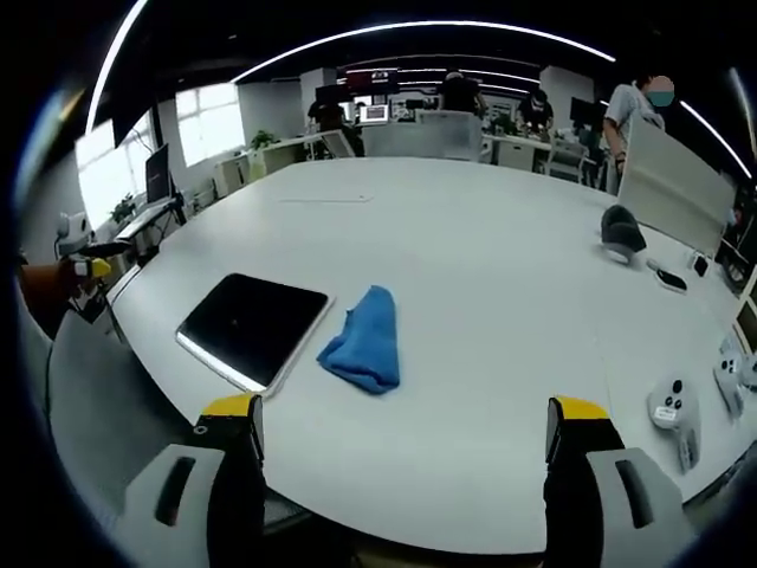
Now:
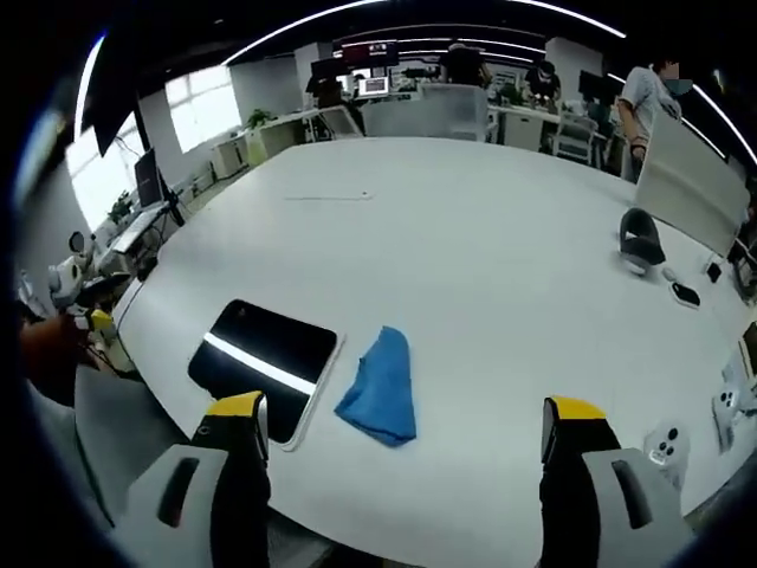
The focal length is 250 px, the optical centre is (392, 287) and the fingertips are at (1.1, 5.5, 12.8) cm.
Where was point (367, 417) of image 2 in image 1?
[349, 360]
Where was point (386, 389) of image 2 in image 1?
[370, 336]
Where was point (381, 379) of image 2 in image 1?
[366, 327]
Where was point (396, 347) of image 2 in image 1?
[383, 301]
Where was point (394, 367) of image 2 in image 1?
[380, 316]
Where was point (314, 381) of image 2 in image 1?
[299, 335]
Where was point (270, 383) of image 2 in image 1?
[256, 340]
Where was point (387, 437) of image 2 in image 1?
[369, 380]
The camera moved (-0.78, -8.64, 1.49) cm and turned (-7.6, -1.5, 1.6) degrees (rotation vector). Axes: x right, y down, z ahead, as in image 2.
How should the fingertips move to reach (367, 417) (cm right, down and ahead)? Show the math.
In image 1: (349, 360)
Lens distortion: too large to triangulate
Estimated depth ≈ 21.7 cm
Right of the camera ≈ -2.5 cm
Down from the camera ≈ 12.6 cm
From the fingertips = (right, down, depth) − fingertips = (-2.5, 12.6, 21.7) − (1.1, 5.5, 12.8) = (-3.6, 7.1, 8.9) cm
Between the fingers? no
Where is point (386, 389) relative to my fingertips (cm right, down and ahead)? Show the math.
In image 1: (370, 336)
Lens distortion: too large to triangulate
Estimated depth ≈ 23.2 cm
Right of the camera ≈ -0.6 cm
Down from the camera ≈ 10.2 cm
From the fingertips = (right, down, depth) − fingertips = (-0.6, 10.2, 23.2) − (1.1, 5.5, 12.8) = (-1.7, 4.7, 10.4) cm
Between the fingers? no
